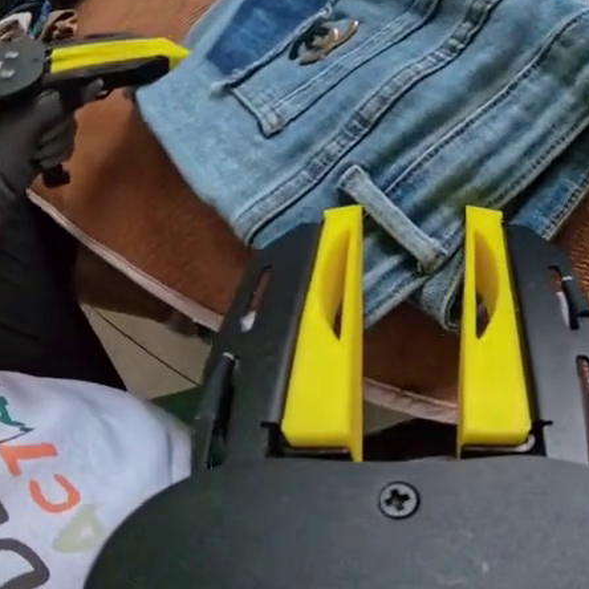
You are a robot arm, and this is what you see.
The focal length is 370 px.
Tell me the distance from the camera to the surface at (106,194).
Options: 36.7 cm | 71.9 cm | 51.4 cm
51.4 cm
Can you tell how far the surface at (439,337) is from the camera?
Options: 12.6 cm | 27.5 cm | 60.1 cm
27.5 cm
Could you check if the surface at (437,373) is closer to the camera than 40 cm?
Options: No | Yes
Yes
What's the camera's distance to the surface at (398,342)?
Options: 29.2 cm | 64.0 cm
29.2 cm
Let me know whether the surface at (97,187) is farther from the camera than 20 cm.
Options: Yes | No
Yes
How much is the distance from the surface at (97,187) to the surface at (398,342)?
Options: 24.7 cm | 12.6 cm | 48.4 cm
48.4 cm
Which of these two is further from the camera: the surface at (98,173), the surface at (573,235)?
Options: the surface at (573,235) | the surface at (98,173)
the surface at (98,173)
